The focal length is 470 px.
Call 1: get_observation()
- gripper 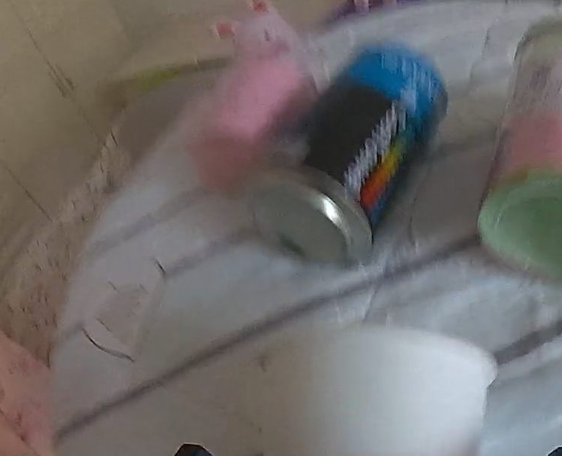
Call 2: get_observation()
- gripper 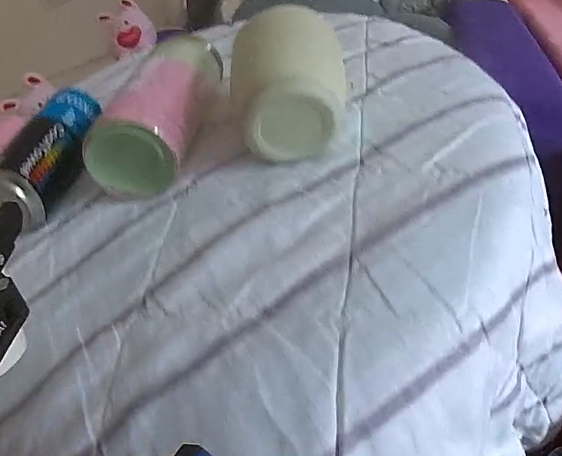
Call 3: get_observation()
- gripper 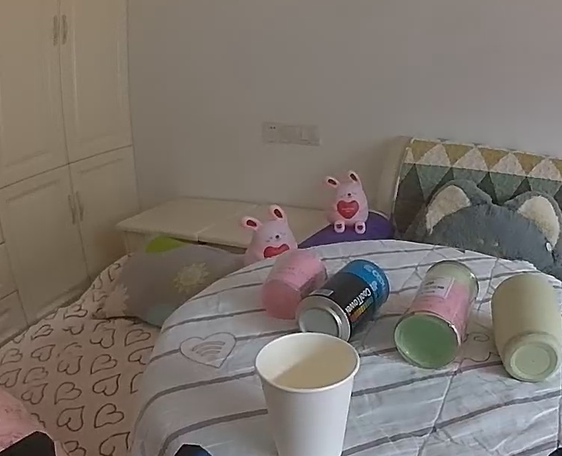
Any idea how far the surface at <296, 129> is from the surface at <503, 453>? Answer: approx. 158.5 cm
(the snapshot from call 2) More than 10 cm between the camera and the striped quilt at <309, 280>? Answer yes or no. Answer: yes
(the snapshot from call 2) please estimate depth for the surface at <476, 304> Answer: approx. 19.5 cm
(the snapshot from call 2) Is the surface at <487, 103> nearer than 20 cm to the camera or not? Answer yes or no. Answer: no
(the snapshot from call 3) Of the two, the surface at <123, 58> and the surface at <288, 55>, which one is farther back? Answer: the surface at <123, 58>
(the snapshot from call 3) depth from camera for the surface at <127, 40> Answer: approx. 216.2 cm
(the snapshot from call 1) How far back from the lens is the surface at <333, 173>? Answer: approx. 18.5 cm
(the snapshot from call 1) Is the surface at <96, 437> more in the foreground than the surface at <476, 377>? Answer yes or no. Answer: no
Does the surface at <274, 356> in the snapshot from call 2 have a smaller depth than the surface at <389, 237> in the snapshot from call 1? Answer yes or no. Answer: yes
